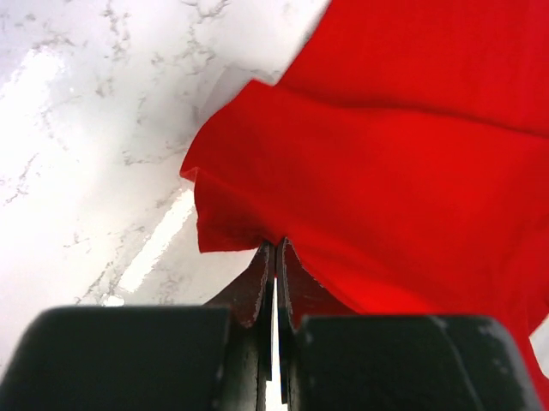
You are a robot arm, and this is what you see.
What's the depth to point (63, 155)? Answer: Approx. 177 mm
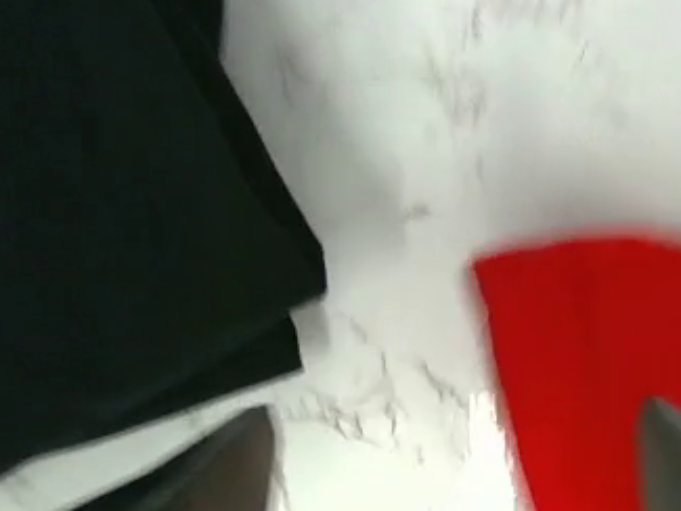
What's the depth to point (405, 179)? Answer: Approx. 291 mm
